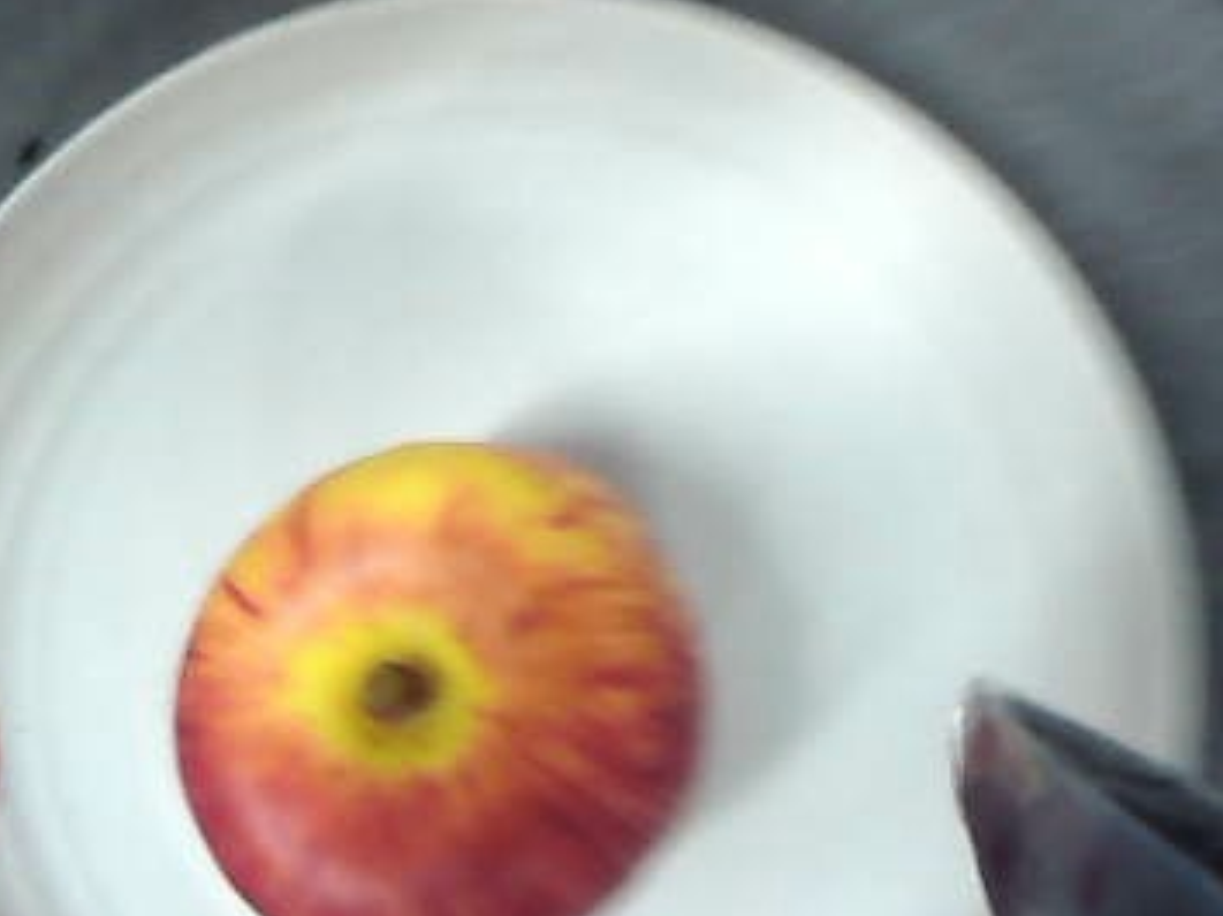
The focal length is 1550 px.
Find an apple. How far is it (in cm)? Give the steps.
Location: (437, 724)
Endpoints: (191, 808), (679, 604)
Size in the image = √((679 - 191)² + (808 - 604)²) = 529 px
Actual size ≈ 6.5 cm
Distance from the camera = focal length · actual size / size in the image = 1550 · 6.5 / 529 = 19.0 cm
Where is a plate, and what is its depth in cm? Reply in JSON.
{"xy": [620, 229], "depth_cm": 24.9}
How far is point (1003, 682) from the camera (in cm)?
22.9
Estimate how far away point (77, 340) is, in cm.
24.5
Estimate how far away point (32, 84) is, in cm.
27.0
